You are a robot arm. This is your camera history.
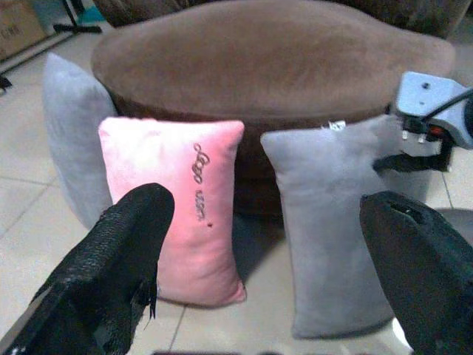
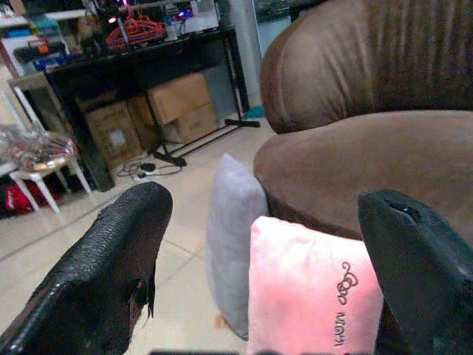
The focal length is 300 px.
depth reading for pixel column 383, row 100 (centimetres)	85
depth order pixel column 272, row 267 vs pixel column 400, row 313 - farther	pixel column 272, row 267
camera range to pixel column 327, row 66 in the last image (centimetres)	83
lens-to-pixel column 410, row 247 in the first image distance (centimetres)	7
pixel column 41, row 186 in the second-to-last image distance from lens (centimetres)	93
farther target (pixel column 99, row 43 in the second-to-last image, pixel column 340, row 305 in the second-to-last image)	pixel column 99, row 43 in the second-to-last image
